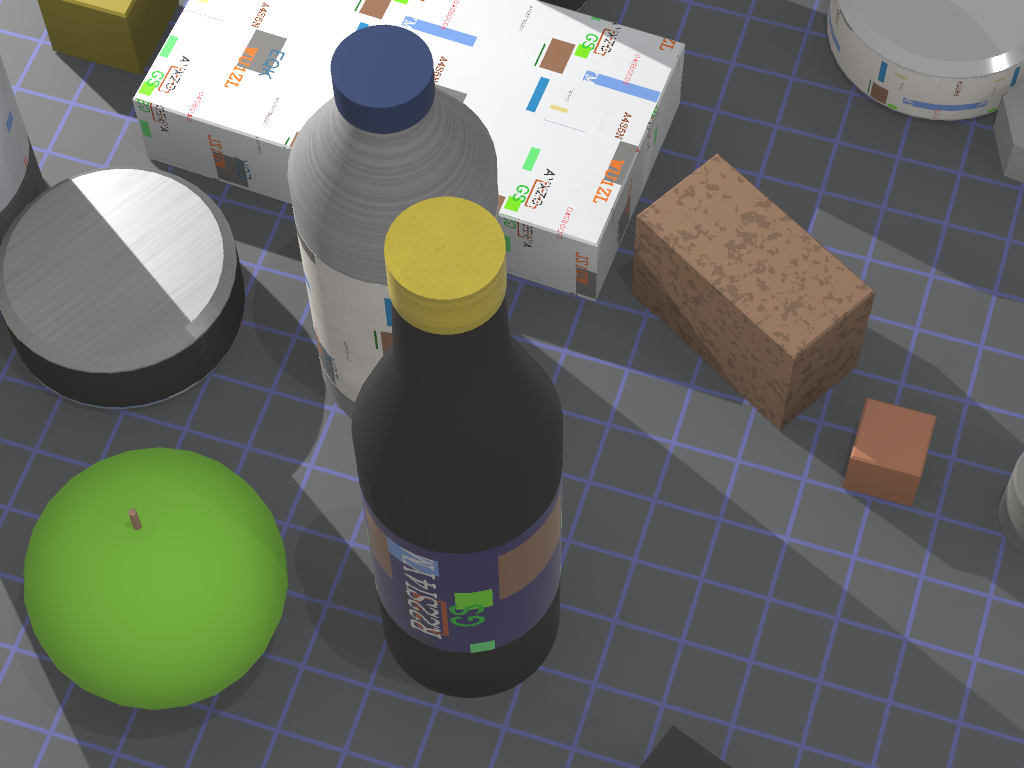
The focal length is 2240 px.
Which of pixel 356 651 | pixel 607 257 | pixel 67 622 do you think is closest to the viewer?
pixel 67 622

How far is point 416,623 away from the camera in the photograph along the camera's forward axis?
2.276 feet

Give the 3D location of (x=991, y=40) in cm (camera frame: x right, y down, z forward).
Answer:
(17.6, -12.6, 82.3)

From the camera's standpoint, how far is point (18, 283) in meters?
0.777

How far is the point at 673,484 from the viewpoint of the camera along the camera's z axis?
2.545ft

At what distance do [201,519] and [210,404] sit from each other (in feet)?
0.360

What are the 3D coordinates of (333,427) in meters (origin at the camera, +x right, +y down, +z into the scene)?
(-0.063, 0.015, 0.788)

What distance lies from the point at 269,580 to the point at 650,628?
13.3 centimetres

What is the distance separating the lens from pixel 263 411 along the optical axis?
0.792 m

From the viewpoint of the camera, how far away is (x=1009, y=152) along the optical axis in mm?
825

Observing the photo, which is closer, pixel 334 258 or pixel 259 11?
pixel 334 258

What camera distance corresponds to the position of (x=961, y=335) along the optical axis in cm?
80.3

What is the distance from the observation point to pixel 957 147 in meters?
0.842

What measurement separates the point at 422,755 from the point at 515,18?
0.903ft

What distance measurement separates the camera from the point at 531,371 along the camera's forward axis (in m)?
0.613

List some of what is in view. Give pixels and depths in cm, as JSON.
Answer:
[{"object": "bottle", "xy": [460, 463], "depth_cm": 60.4}, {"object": "can", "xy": [121, 287], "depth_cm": 77.6}]

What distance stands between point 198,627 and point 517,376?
5.87 inches

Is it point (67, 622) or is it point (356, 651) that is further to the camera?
point (356, 651)
